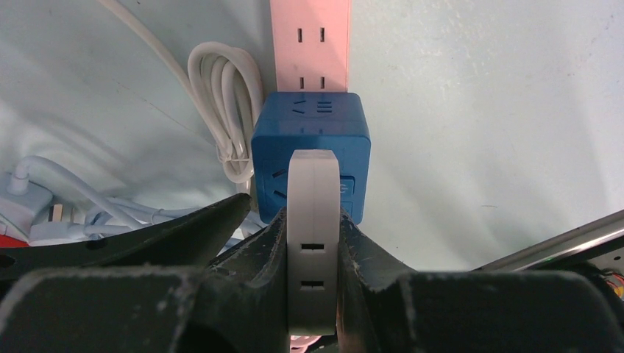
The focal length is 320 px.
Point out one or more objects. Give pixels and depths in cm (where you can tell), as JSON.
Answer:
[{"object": "cube", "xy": [310, 143]}, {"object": "flat white plug", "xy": [59, 232], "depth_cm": 26.4}]

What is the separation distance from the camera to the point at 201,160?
0.860ft

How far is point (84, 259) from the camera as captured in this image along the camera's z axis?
139mm

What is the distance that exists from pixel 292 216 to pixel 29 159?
0.819 feet

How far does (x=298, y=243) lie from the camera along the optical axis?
0.102 metres

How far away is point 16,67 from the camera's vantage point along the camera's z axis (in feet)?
0.717

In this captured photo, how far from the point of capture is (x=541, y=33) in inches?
8.08

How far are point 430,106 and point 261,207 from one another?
14.6 cm

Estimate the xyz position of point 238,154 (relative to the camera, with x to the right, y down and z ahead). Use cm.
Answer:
(-5.4, -1.7, 22.5)

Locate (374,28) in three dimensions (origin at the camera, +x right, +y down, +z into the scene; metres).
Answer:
(0.039, -0.097, 0.204)

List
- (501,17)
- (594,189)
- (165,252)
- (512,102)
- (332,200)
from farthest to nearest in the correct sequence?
(594,189), (512,102), (501,17), (165,252), (332,200)

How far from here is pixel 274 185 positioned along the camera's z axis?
17.0 cm

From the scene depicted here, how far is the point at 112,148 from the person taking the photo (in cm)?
25.6

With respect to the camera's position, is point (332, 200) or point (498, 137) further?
point (498, 137)

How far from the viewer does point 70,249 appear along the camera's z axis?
0.465 ft

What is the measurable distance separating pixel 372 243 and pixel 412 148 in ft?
0.566

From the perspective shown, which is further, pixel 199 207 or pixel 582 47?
pixel 199 207

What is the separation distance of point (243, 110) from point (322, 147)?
0.082 m
